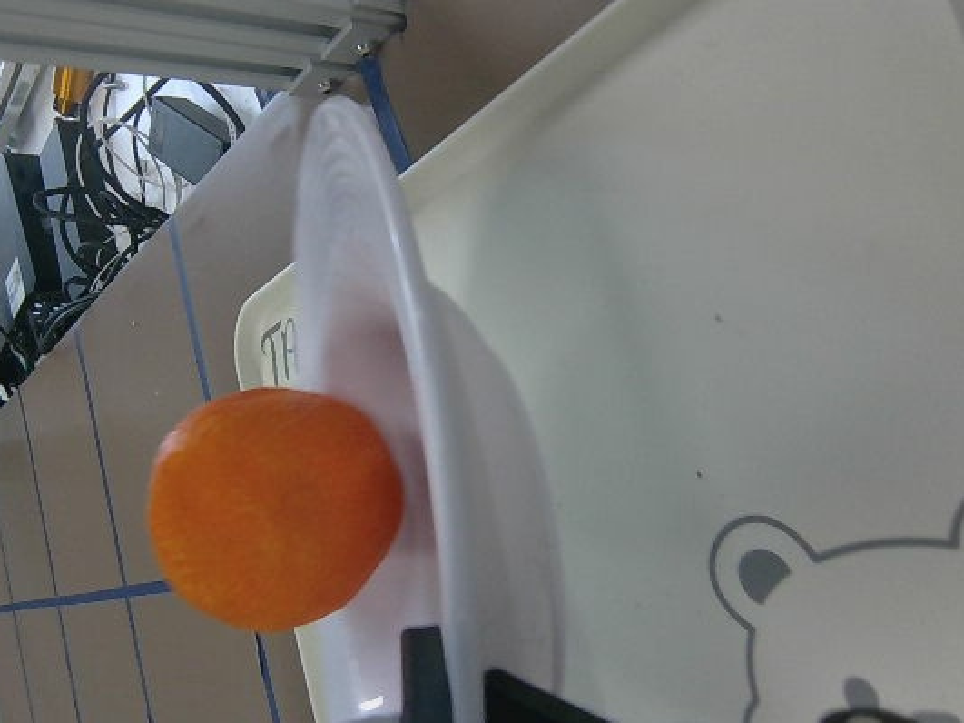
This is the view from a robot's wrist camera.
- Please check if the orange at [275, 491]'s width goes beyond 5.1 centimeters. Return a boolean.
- true
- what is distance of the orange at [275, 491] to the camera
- 21.0 centimeters
